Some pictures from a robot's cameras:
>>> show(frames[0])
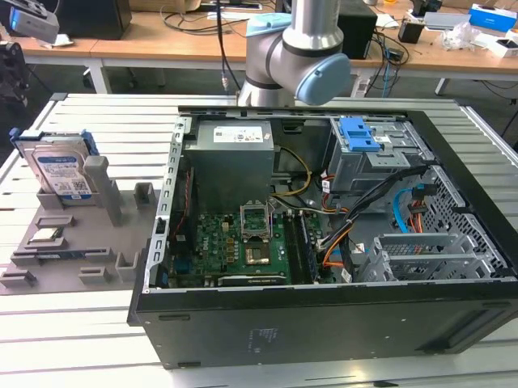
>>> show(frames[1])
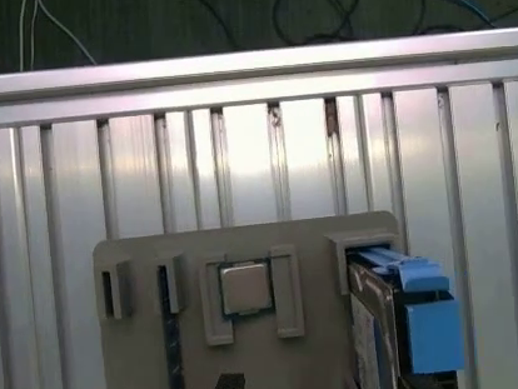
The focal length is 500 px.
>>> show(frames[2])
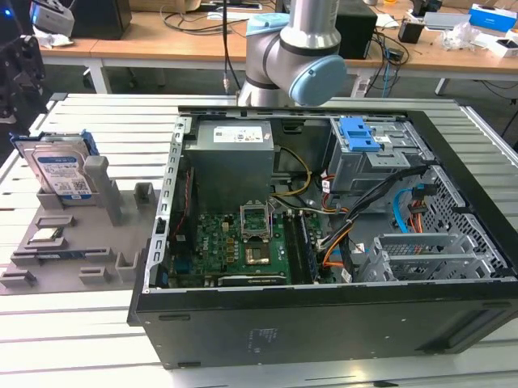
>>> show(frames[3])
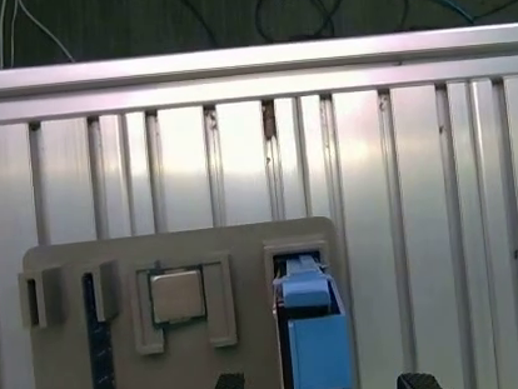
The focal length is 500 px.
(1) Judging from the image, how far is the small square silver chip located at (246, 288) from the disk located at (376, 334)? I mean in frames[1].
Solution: roughly 121mm
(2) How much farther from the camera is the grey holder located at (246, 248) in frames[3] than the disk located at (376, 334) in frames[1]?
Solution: 101mm
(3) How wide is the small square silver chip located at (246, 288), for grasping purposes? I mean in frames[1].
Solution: roughly 31mm
